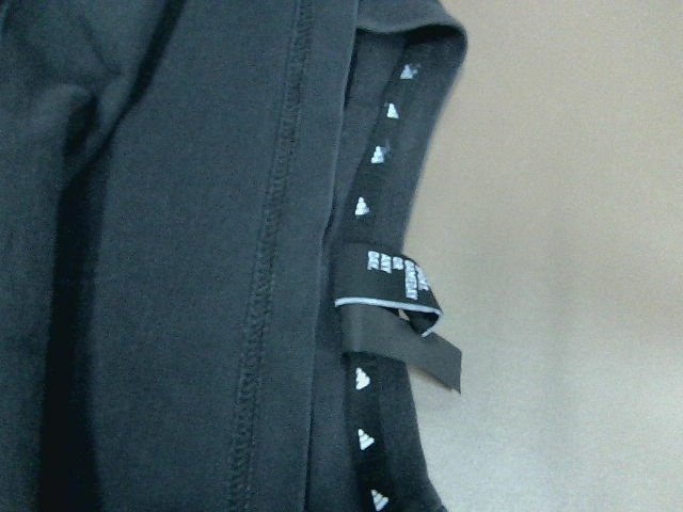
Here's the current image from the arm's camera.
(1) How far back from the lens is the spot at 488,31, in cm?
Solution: About 22.6 cm
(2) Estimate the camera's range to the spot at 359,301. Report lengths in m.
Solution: About 0.167 m
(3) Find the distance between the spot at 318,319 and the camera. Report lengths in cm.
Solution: About 17.0 cm
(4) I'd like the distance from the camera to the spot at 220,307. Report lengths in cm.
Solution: About 15.5 cm
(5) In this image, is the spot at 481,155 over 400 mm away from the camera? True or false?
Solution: False
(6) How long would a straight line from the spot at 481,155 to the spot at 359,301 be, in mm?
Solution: About 88 mm
